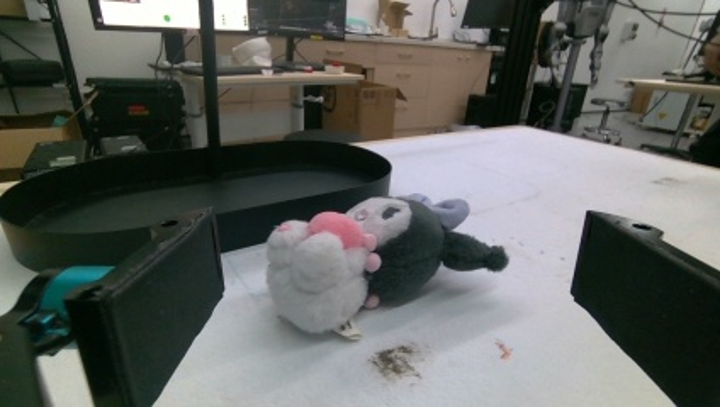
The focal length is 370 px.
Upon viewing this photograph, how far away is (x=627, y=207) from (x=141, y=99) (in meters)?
2.462

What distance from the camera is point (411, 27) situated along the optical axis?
3069 mm

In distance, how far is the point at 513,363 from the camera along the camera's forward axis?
0.574 feet

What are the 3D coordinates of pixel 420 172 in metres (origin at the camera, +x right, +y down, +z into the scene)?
(0.071, -0.038, 0.440)

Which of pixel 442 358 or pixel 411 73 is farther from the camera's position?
pixel 411 73

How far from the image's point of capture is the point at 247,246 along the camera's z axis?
0.258m

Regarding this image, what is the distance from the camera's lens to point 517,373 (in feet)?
0.556

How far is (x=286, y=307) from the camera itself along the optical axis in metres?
0.177

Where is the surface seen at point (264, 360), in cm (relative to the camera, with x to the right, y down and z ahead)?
(-4.4, 7.2, 16.8)

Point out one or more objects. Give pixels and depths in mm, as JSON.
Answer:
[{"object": "tray", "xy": [102, 217], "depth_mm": 284}, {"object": "plush toy", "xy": [371, 258], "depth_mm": 186}]

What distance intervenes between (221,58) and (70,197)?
5.918ft

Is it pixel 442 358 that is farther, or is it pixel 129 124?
pixel 129 124

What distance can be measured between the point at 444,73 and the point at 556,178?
2.909m

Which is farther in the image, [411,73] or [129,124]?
[411,73]

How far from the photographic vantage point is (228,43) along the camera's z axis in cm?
197.7

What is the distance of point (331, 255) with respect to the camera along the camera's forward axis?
0.553 feet

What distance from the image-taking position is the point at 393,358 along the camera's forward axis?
0.568 ft

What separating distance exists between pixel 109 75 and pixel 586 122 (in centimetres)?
458.9
